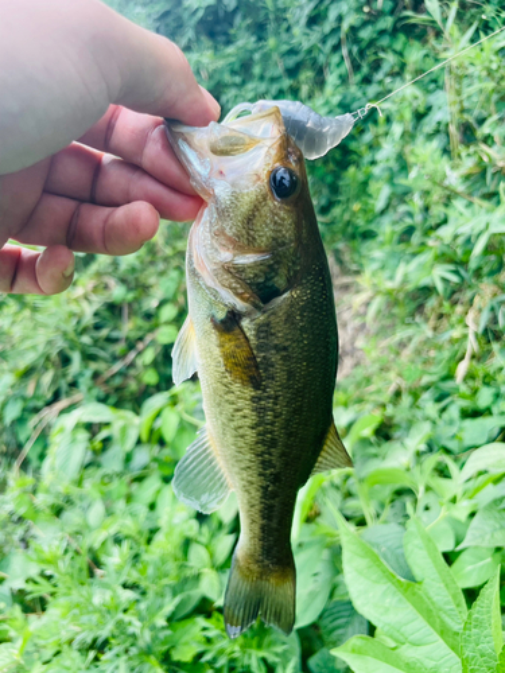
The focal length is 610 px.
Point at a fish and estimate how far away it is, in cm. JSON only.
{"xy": [255, 349], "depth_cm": 26.3}
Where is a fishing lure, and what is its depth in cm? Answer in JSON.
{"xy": [303, 124], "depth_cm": 26.0}
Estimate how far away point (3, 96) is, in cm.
23.7
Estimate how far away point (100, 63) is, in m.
0.257
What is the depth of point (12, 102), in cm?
24.1
